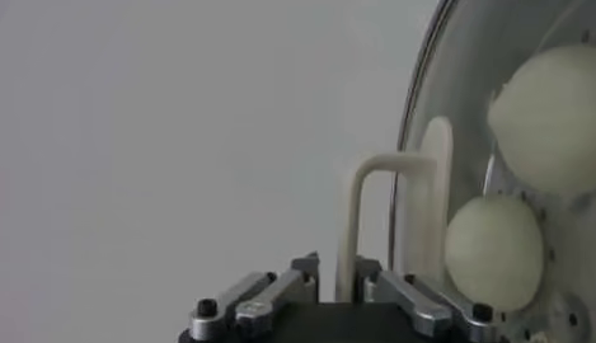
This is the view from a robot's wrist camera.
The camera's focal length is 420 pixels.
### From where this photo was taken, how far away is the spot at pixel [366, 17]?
496 mm

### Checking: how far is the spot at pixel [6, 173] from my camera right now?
479 mm

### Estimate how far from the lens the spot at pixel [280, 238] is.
504 mm

